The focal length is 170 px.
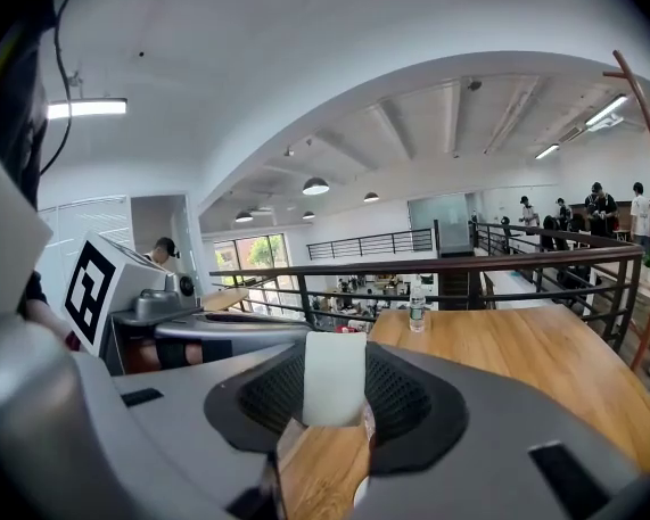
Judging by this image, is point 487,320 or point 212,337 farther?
point 487,320

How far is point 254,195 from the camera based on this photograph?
198.61 inches

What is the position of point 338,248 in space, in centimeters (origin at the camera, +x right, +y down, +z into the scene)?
(51.9, -43.9, 655.3)

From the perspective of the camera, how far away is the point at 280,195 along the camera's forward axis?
208.65 inches

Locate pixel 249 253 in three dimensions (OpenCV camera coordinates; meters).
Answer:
(-2.657, -0.247, 5.873)

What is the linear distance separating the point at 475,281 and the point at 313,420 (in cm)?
98.7

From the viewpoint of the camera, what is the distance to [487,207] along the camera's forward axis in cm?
343.2

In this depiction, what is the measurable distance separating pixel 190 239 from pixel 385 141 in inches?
180.57

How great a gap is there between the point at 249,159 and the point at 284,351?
1.815m

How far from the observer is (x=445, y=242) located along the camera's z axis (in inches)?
187.88

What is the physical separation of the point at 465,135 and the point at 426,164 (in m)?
1.485

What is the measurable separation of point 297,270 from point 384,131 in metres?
3.850

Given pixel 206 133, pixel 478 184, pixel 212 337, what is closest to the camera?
pixel 212 337

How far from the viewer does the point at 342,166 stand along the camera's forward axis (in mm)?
4632

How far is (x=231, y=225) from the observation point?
15.849ft

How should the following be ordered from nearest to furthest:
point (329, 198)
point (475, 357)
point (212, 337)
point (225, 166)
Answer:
1. point (212, 337)
2. point (475, 357)
3. point (225, 166)
4. point (329, 198)

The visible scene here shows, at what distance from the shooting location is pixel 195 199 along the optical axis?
2.215 metres

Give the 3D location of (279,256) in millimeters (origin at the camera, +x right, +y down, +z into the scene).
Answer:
(-1803, -138, 6732)

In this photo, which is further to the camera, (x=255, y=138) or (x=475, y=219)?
(x=475, y=219)

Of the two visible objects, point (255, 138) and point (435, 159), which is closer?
point (255, 138)

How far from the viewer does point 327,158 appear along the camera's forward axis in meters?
4.107

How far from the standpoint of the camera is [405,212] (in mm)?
5106

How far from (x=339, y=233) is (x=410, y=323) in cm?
593.6
